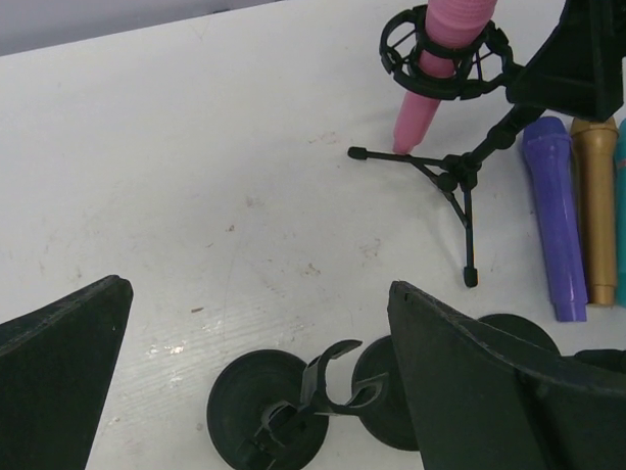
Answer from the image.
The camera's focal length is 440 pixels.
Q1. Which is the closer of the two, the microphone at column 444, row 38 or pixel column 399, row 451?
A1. The microphone at column 444, row 38 is in front.

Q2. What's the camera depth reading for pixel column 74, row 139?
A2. Maybe 18.4 inches.

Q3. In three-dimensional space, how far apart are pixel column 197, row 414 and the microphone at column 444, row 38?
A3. That's roughly 15.1 inches.

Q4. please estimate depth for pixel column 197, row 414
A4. About 16.1 inches.

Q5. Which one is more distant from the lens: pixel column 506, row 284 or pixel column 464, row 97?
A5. It would be pixel column 506, row 284.

